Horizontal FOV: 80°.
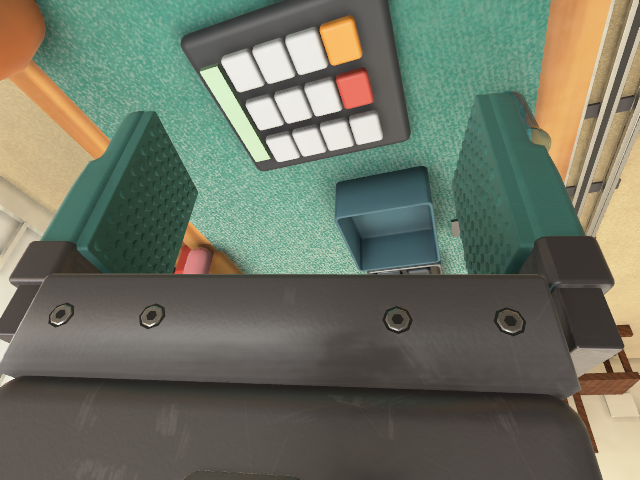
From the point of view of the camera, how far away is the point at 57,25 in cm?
44.4

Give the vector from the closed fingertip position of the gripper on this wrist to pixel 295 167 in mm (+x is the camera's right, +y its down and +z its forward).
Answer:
(-38, -86, 483)

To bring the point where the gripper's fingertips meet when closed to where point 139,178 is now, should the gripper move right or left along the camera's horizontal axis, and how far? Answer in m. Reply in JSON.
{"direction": "left", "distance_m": 0.050}

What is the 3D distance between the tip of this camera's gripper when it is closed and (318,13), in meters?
0.342

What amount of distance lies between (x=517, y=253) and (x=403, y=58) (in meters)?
0.438

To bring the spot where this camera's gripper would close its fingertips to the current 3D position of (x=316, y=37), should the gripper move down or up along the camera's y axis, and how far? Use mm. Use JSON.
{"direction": "up", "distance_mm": 186}

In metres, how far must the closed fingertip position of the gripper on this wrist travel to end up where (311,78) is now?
0.371

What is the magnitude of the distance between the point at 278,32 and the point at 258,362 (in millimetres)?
435

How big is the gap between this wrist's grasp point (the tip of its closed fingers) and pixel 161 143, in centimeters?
4.9

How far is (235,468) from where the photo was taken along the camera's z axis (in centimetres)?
5.2

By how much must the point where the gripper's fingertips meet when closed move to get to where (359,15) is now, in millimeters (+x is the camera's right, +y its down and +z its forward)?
(43, -205, 271)

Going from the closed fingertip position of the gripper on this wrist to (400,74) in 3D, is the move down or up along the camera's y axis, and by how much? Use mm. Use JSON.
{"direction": "up", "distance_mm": 170}

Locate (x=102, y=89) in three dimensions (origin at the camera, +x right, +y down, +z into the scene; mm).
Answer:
(-292, -202, 512)

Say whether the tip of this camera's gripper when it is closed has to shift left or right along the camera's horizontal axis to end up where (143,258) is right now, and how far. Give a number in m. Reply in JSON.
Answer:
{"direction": "left", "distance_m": 0.049}

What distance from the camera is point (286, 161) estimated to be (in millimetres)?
574

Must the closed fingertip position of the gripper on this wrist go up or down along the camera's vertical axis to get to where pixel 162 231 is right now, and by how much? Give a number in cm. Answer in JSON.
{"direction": "down", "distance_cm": 2.7}

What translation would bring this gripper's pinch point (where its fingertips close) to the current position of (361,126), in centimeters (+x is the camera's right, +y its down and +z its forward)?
(5.6, -11.8, 36.9)

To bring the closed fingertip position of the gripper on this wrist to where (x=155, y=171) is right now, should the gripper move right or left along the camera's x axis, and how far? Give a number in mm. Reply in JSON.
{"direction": "left", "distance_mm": 49}

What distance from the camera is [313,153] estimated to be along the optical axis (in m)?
0.540
